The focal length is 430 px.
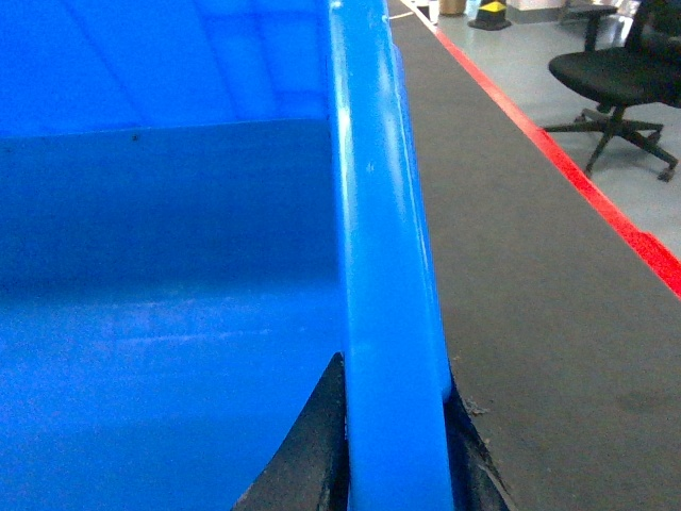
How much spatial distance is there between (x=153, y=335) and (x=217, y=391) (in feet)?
0.174

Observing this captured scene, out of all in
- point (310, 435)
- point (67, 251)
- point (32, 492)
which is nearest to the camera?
point (310, 435)

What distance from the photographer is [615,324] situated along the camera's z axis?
1.359ft

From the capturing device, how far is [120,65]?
0.242 m

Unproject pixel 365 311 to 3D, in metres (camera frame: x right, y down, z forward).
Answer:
(0.003, 0.008, 0.072)

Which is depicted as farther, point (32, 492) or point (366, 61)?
point (32, 492)

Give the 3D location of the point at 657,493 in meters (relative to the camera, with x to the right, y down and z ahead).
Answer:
(0.218, 0.163, 0.300)

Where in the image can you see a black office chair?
(617, 75)

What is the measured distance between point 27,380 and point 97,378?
0.040m

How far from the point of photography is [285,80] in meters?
0.252

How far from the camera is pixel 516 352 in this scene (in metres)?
0.393

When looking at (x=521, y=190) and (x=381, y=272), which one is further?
(x=521, y=190)

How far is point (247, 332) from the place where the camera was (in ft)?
0.774

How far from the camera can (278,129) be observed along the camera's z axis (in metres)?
0.280

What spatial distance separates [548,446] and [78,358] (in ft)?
1.091

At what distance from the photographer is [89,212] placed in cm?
27.4

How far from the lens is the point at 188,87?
257 mm

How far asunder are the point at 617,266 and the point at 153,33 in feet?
1.617
